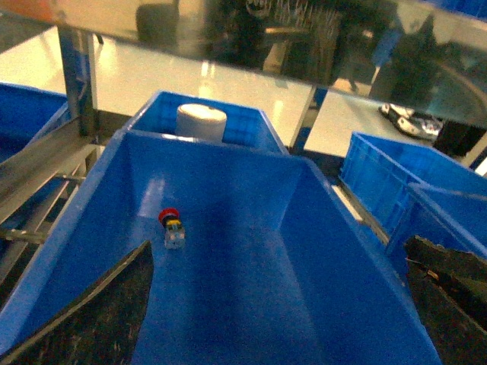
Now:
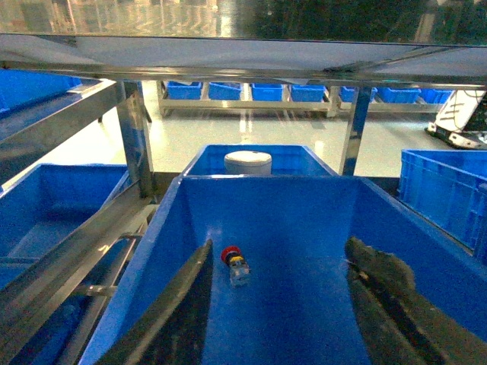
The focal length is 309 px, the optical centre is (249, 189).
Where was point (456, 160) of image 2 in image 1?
[396, 149]
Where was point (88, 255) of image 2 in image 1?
[13, 194]
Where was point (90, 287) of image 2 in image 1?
[12, 229]
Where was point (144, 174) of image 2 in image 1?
[86, 111]
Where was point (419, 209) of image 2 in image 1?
[355, 191]
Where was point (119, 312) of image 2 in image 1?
[34, 291]
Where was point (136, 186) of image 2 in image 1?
[76, 123]
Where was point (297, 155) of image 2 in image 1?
[252, 119]
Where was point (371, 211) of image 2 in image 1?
[310, 195]
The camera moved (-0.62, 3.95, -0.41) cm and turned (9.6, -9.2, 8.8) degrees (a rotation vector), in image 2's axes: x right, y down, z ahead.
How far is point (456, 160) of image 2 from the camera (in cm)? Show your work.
In image 1: (396, 149)
Lens distortion: small
With the camera's turn undone = (396, 149) rotated by (-9.6, 9.2, -8.8) degrees = (455, 172)
Shift in y = 172 - 160 = 12 px
Pixels from centre = 172 - 189 = -17 px
Depth = (focal length * move down - pixels from centre * move ahead) / shift = (309 * 3.95 - (-17) * (-0.41)) / 12 = (1220.55 - 6.97) / 12 = 1213.58 / 12 = 101.1 cm
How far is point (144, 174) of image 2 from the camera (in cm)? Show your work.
In image 1: (86, 111)
Lens distortion: small
With the camera's turn undone = (86, 111) rotated by (-9.6, 9.2, -8.8) degrees = (142, 187)
Shift in y = 187 - 174 = 13 px
Pixels from centre = 187 - 189 = -2 px
Depth = (focal length * move down - pixels from centre * move ahead) / shift = (309 * 3.95 - (-2) * (-0.41)) / 13 = (1220.55 - 0.82) / 13 = 1219.73 / 13 = 93.8 cm
